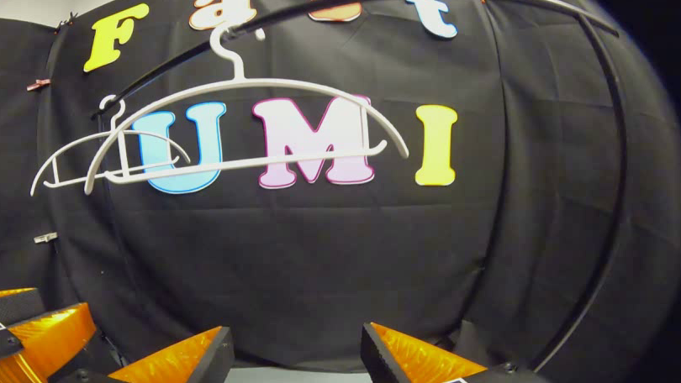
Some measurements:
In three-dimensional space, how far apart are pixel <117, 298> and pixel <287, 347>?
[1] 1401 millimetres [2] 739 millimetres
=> [2] 739 millimetres
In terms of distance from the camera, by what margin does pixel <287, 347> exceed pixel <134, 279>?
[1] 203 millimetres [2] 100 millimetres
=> [1] 203 millimetres
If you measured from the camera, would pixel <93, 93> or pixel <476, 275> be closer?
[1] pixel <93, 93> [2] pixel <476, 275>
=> [1] pixel <93, 93>
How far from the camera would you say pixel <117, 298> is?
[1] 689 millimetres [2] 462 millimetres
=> [1] 689 millimetres
